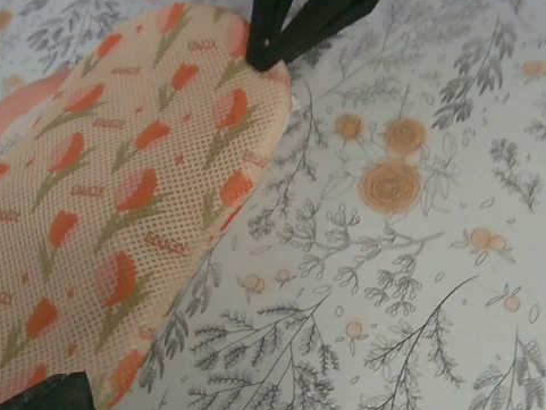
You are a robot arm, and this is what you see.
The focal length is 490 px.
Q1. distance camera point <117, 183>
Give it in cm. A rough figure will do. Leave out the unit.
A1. 29

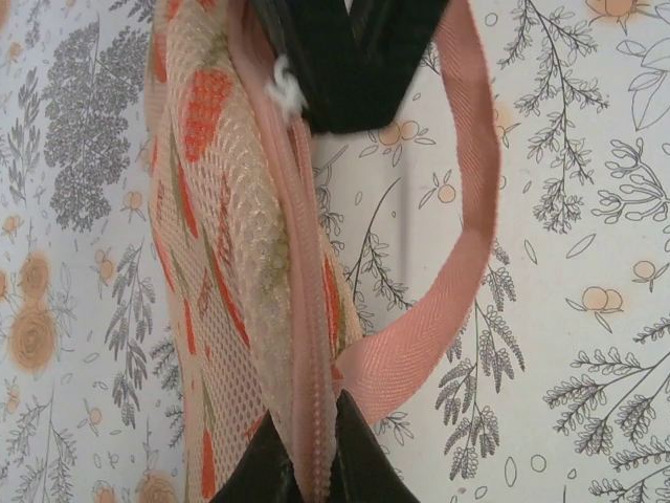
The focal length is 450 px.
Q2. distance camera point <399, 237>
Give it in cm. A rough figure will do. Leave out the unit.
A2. 22

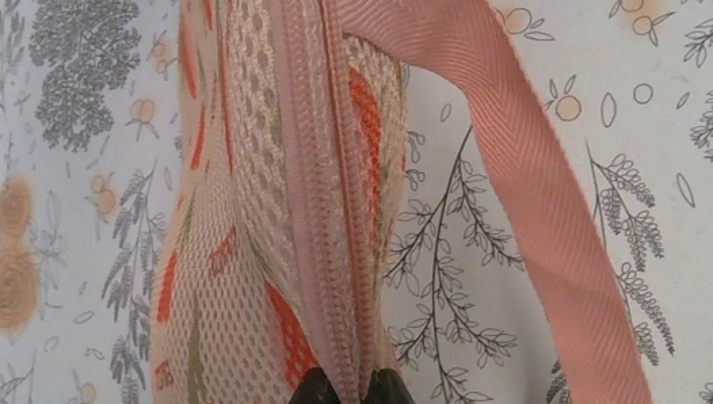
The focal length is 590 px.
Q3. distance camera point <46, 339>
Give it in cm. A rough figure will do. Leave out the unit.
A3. 28

